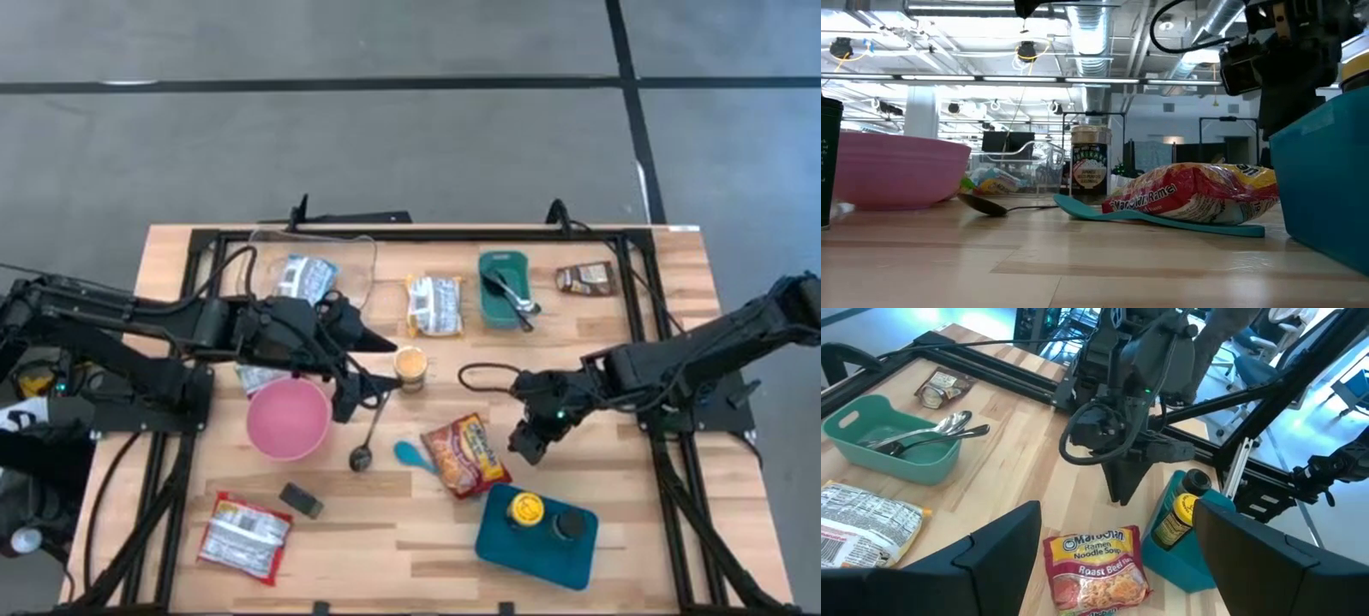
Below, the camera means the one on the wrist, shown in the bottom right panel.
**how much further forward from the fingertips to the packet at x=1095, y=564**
20.0 centimetres.

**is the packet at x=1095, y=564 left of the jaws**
Yes.

